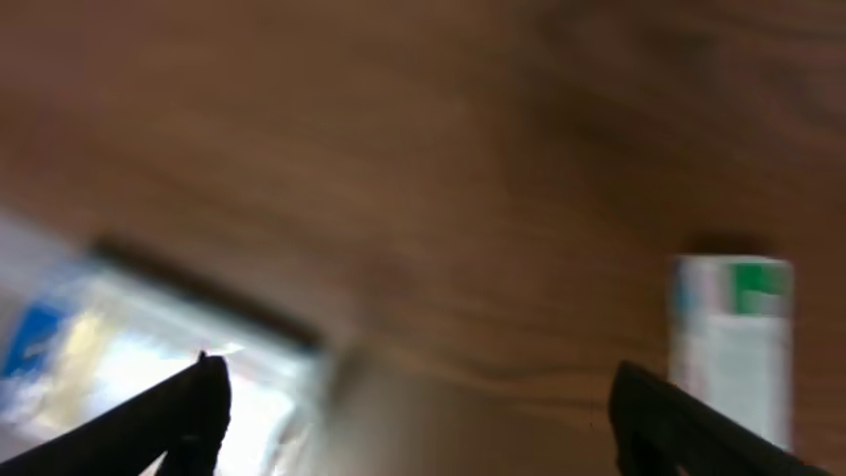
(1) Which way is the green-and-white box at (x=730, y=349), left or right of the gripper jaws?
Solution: Hmm, right.
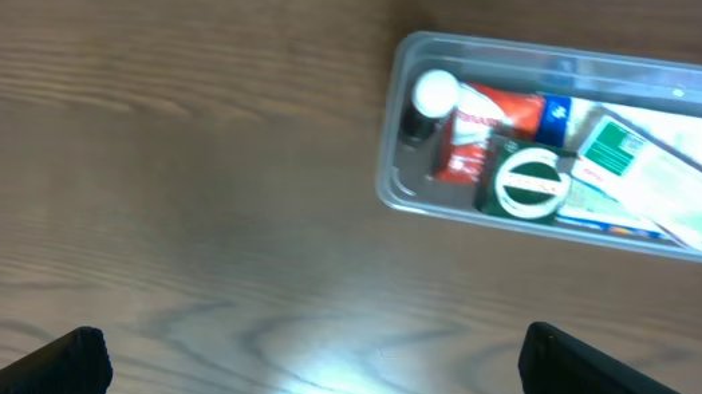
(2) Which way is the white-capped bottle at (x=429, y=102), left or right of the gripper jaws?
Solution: Hmm, right.
